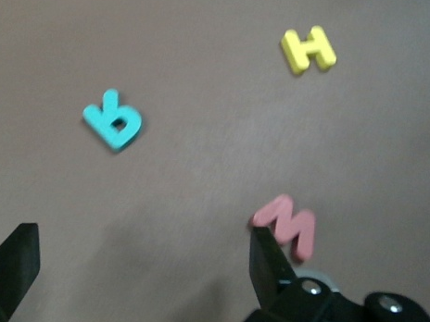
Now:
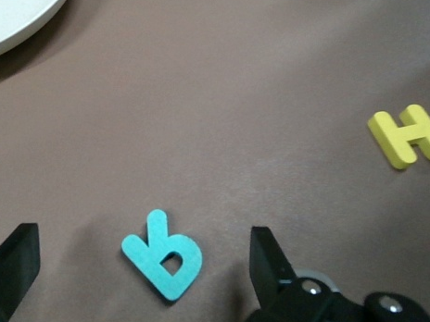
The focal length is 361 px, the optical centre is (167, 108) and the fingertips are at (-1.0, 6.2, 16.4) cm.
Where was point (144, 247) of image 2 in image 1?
[100, 113]
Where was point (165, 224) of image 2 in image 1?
[116, 99]
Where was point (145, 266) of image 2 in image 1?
[99, 125]
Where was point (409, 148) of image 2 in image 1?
[305, 58]
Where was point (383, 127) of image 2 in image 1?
[289, 42]
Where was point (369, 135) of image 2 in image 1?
[279, 48]
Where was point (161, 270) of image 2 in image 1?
[111, 128]
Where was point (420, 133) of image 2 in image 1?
[316, 47]
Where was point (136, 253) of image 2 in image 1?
[93, 117]
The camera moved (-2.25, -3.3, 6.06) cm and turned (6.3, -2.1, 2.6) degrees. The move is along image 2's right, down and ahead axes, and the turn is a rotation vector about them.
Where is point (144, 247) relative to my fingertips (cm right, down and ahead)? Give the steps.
Match in image 1: (100, 113)
Lens distortion: small
Corrected for the turn = (100, 113) rotated by (-6.3, 2.1, -2.6) degrees = (114, 156)
Shift in y = 156 - 247 = -91 px
Pixels from centre = 156 - 108 = 48 px
Depth = (focal length * move down - pixels from centre * move ahead) / shift = (361 * (-3.3) - 48 * 6.06) / (-91) = (-1191.3 - 290.88) / (-91) = -1482.18 / (-91) = 16.3 cm
Right of the camera = (x - centre x) * depth / focal length = (144 - 167) * 16.3 / 361 = -1.0 cm
Down from the camera = (y - centre y) * depth / focal length = (247 - 108) * 16.3 / 361 = 6.3 cm
From the fingertips = (right, down, depth) - fingertips = (-1.0, 6.3, 16.3) - (-1.0, 6.2, 16.4) = (0.0, 0.1, -0.1) cm
If I closed now, would that point be between the fingertips? yes
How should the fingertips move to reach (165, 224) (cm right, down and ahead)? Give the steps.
Match in image 1: (116, 99)
Lens distortion: small
Corrected for the turn = (116, 99) rotated by (-6.3, 2.1, -2.6) degrees = (130, 141)
Shift in y = 141 - 224 = -83 px
Pixels from centre = 141 - 108 = 33 px
Depth = (focal length * move down - pixels from centre * move ahead) / shift = (361 * (-3.3) - 33 * 6.06) / (-83) = (-1191.3 - 199.98) / (-83) = -1391.28 / (-83) = 16.8 cm
Right of the camera = (x - centre x) * depth / focal length = (165 - 167) * 16.8 / 361 = -0.1 cm
Down from the camera = (y - centre y) * depth / focal length = (224 - 108) * 16.8 / 361 = 5.4 cm
From the fingertips = (right, down, depth) - fingertips = (-0.1, 5.4, 16.8) - (-1.0, 6.2, 16.4) = (0.9, -0.8, 0.4) cm
If I closed now, would that point be between the fingertips? yes
